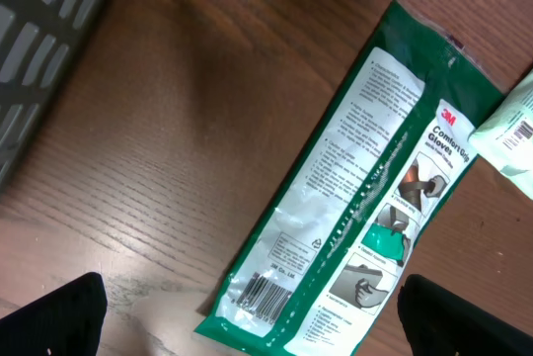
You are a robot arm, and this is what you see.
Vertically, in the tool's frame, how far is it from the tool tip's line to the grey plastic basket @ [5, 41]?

up: 0.066 meters

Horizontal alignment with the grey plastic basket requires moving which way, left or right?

left

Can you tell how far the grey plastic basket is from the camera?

0.113 meters

